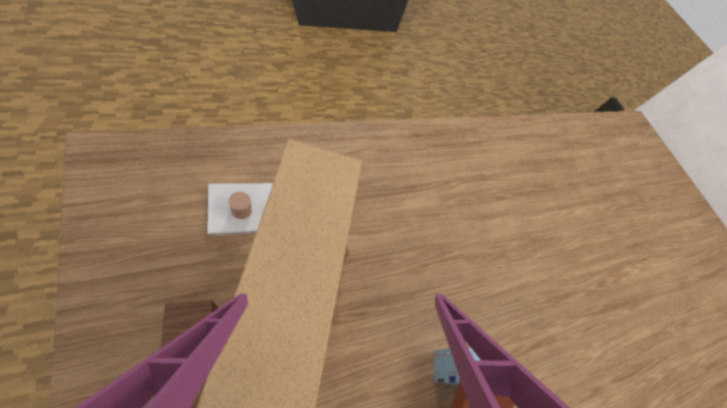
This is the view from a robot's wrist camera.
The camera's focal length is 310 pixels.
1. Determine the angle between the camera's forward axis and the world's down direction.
33 deg
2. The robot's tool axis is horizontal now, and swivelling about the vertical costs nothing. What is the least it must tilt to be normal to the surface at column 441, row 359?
0 deg
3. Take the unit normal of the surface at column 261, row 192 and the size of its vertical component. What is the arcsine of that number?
90 deg
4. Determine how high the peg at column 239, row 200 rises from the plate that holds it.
0.029 metres
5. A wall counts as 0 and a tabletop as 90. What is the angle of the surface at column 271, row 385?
90 deg
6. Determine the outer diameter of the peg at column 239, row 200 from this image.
0.028 metres
